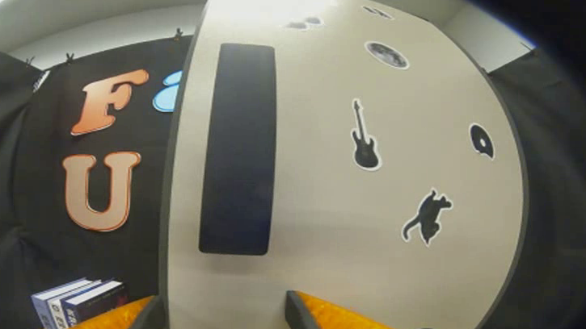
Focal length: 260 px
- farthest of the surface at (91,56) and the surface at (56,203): the surface at (91,56)
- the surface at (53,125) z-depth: 742 millimetres
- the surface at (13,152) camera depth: 627 millimetres
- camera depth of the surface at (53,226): 633 millimetres
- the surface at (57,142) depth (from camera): 721 millimetres
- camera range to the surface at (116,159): 727 millimetres
